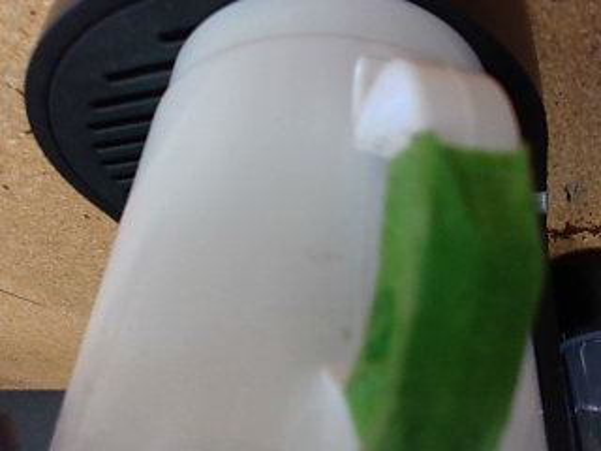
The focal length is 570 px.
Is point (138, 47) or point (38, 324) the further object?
point (38, 324)

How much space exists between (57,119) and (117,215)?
4.2cm

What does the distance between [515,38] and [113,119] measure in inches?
3.34

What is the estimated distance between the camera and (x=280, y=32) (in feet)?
0.300

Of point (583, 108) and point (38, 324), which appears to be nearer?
point (583, 108)

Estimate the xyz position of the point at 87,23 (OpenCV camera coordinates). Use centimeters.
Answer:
(-4.0, -3.6, 10.4)

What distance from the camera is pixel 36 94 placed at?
12.2cm

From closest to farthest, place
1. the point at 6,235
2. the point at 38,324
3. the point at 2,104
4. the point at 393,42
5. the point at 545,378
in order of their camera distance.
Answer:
the point at 393,42 → the point at 545,378 → the point at 2,104 → the point at 6,235 → the point at 38,324

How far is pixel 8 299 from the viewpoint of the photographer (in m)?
0.334

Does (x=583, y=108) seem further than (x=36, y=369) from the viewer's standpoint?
No

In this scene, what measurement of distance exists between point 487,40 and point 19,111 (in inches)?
5.62

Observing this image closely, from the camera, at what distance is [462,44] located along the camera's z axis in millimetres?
100

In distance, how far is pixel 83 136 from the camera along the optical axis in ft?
0.439

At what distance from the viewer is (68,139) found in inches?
5.35

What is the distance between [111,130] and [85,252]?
15.1 centimetres

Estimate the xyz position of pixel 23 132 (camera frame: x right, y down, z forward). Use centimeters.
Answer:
(-9.3, -3.0, 18.7)

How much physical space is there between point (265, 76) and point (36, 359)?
1.448ft

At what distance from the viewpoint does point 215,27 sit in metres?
0.099

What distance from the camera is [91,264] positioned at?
277mm

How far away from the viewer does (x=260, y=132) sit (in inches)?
3.26

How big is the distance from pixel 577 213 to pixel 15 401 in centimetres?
55.6

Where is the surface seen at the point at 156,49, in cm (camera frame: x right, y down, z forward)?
(-2.9, -3.3, 10.9)

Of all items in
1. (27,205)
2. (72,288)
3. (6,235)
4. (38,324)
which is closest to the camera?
(27,205)
